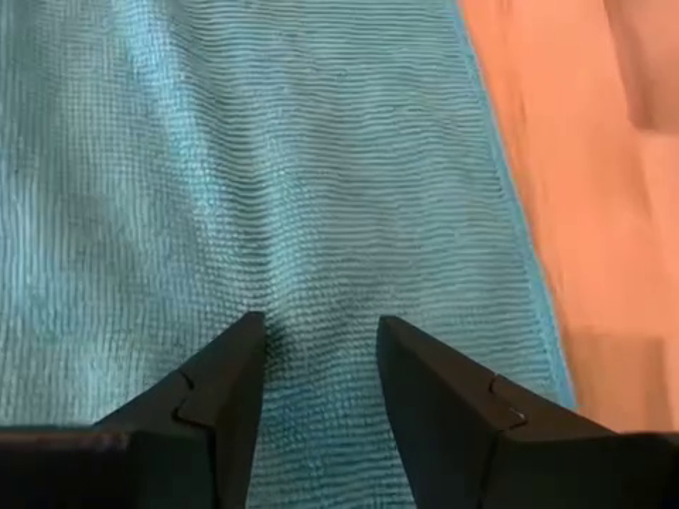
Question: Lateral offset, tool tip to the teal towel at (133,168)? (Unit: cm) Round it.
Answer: 5 to the left

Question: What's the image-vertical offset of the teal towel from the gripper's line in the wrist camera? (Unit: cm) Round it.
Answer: 4 up

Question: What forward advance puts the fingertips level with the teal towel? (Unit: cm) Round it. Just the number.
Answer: 2

